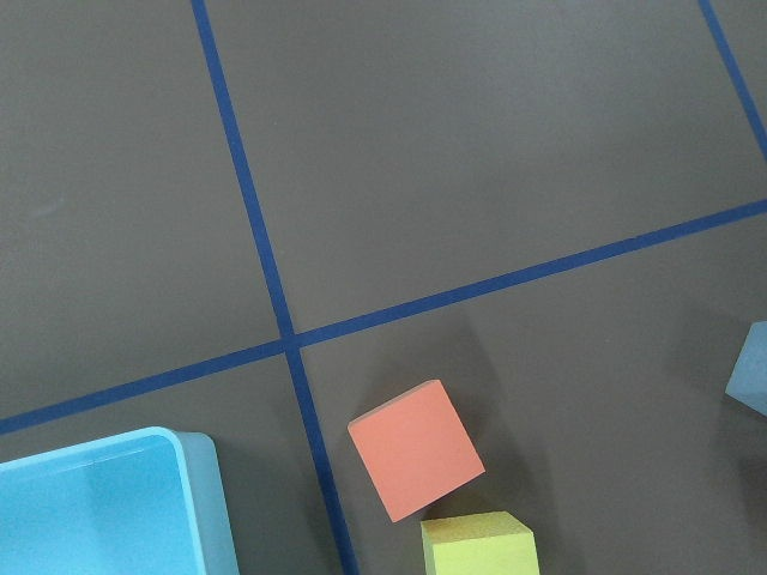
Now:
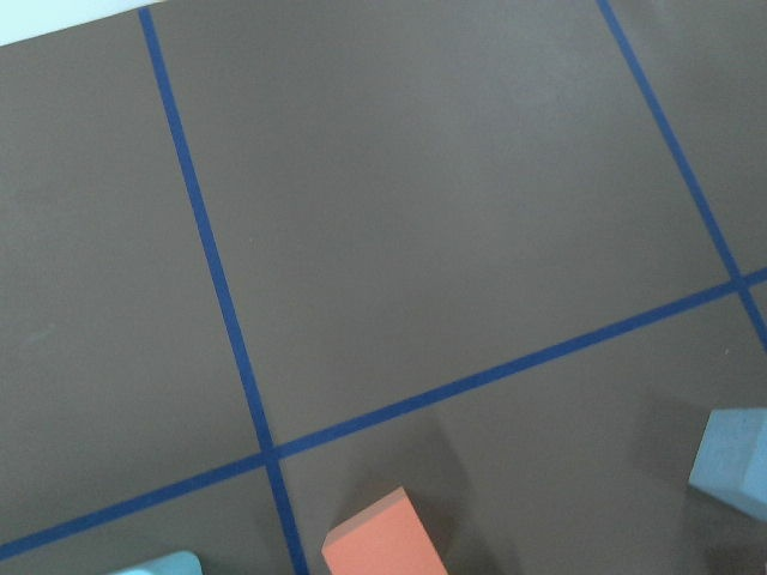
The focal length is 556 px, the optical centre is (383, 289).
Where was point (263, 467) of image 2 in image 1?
[282, 354]
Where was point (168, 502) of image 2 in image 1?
[182, 385]
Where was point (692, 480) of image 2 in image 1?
[729, 390]
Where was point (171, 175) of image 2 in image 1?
[194, 48]
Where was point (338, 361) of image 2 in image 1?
[365, 251]
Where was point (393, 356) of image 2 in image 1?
[423, 249]
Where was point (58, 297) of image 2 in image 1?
[69, 169]
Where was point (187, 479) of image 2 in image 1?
[203, 363]
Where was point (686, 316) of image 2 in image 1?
[730, 226]
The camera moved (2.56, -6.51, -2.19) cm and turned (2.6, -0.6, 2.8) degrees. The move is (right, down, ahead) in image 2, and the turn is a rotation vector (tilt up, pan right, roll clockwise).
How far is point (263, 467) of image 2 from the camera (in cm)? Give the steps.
In image 1: (282, 354)
Lens distortion: small
With the camera's turn undone = (282, 354) rotated by (-2.6, 0.6, -2.8) degrees = (291, 384)
Shift in y = 384 − 467 = -83 px
Pixels from centre = 384 − 289 = 95 px
Depth = (focal length × move down − pixels from centre × move ahead) / shift = (556 × (-6.51) − 95 × (-2.19)) / (-83) = (-3619.56 − (-208.05)) / (-83) = -3411.51 / (-83) = 41.1 cm
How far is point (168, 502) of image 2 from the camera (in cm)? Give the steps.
In image 1: (182, 385)
Lens distortion: small
With the camera's turn undone = (182, 385) rotated by (-2.6, 0.6, -2.8) degrees = (192, 420)
Shift in y = 420 − 502 = -82 px
Pixels from centre = 420 − 289 = 131 px
Depth = (focal length × move down − pixels from centre × move ahead) / shift = (556 × (-6.51) − 131 × (-2.19)) / (-82) = (-3619.56 − (-286.89)) / (-82) = -3332.67 / (-82) = 40.6 cm
